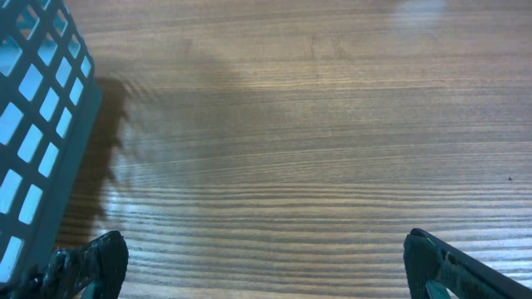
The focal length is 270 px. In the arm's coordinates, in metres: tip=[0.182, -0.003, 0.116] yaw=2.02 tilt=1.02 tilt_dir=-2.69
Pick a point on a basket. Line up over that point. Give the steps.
Basket: pixel (51, 99)
Spot straight below the gripper: (266, 284)
Error right in the picture ≈ -0.169 m
Error up in the picture ≈ 0.121 m
Picture right, in the arm's axes = (cos(yaw), sin(yaw)) = (cos(2.02), sin(2.02)) = (-0.434, 0.901)
Picture up, in the arm's axes = (-sin(yaw), cos(yaw)) = (-0.901, -0.434)
Move = error right × picture right + error up × picture up = -0.169 × (-0.434, 0.901) + 0.121 × (-0.901, -0.434) = (-0.036, -0.205) m
Goal = tip + move = (0.182, -0.003) + (-0.036, -0.205) = (0.146, -0.208) m
Length of the move = √((-0.036)² + (-0.205)²) = 0.208 m
Already lined up (within 0.02 m)? 0.208 ≥ 0.02, so no
